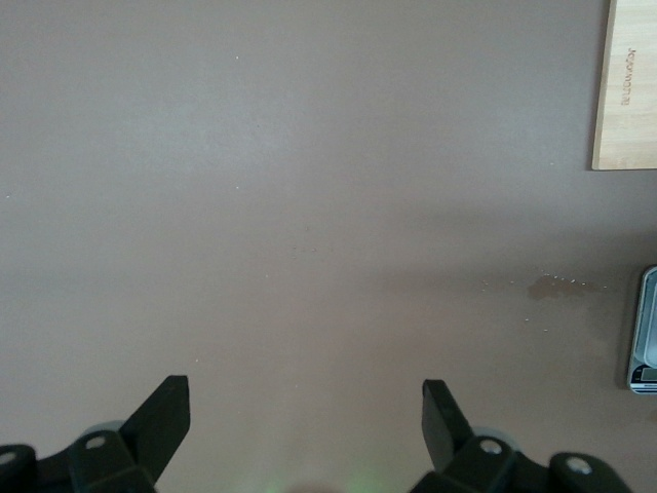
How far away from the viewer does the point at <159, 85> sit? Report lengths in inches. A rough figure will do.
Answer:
22 in, roughly.
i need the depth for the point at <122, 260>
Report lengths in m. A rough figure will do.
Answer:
I'd say 0.61 m.
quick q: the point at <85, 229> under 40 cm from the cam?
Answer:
No.
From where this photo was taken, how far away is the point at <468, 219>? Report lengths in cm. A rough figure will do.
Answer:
The depth is 58 cm.
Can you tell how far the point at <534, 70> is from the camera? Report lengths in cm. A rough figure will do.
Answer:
Approximately 54 cm.
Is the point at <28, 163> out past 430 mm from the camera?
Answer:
Yes.
